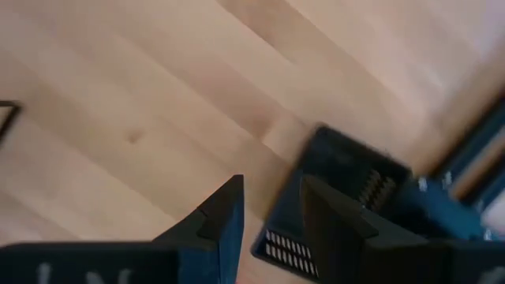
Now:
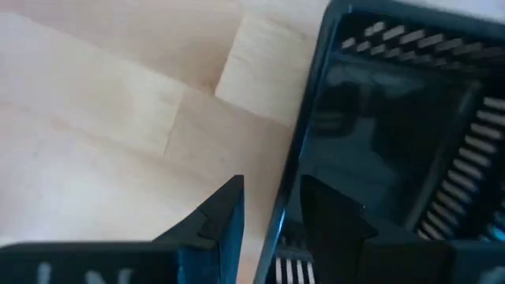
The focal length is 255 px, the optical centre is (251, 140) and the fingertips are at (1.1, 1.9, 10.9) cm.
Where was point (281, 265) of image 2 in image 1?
[276, 240]
